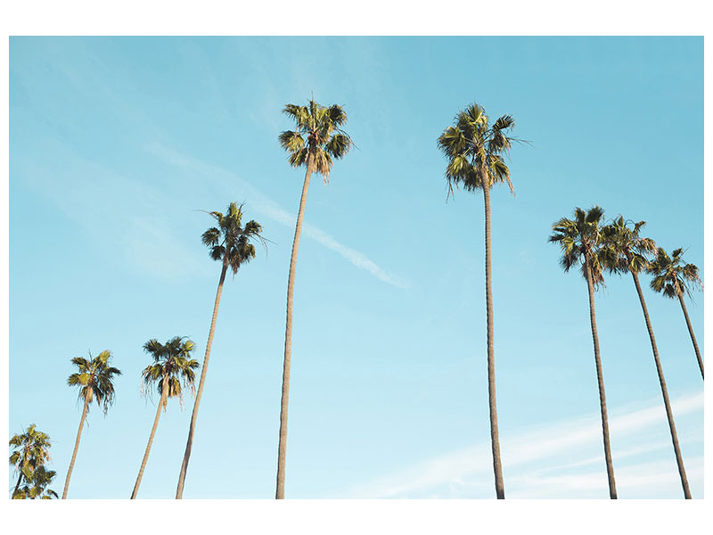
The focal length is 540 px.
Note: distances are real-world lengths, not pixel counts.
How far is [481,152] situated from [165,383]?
2719 cm

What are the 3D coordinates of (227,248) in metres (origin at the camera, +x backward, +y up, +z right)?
(-34.91, 1.24, -8.35)

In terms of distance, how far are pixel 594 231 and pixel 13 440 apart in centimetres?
5046

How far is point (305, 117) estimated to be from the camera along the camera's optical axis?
27.6 meters

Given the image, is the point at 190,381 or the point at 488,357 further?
the point at 190,381

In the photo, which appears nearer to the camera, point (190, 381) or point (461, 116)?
point (461, 116)

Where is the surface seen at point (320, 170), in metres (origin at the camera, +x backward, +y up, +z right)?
(-27.47, 4.94, -1.84)

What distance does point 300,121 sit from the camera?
27.7 m

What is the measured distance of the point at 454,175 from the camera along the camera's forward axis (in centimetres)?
2694

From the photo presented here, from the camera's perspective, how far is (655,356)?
3197 cm

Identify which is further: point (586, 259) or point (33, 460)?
point (33, 460)

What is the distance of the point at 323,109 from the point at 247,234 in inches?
432

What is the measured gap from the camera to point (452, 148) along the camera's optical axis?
26766mm

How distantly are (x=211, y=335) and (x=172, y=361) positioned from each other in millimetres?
9879

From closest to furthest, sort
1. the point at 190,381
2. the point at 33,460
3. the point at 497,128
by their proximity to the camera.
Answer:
the point at 497,128 < the point at 190,381 < the point at 33,460

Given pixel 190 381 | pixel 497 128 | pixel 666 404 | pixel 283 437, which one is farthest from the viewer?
pixel 190 381

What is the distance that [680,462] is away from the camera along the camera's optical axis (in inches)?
1156

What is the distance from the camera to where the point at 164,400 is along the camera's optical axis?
3719 cm

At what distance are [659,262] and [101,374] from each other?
43868 millimetres

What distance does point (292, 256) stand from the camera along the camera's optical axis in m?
24.2

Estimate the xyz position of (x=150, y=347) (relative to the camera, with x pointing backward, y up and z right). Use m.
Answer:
(-39.38, -5.84, -15.09)

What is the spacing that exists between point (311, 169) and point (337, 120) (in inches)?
126

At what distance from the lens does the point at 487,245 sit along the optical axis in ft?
80.2
